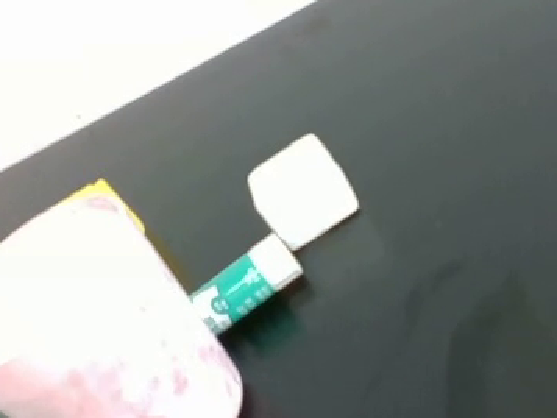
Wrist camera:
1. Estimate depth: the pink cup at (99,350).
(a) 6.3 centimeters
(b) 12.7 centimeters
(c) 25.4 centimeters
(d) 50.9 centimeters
c
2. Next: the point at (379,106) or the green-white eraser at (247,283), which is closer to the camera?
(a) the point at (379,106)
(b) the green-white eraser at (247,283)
b
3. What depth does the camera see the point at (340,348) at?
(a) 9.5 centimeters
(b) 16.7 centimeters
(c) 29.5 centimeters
c
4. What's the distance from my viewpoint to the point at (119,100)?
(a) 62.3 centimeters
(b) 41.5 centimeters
a
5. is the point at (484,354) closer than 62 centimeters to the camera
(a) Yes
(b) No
a
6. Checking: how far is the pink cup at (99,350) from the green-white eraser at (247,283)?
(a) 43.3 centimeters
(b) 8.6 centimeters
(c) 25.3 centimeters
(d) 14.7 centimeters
b
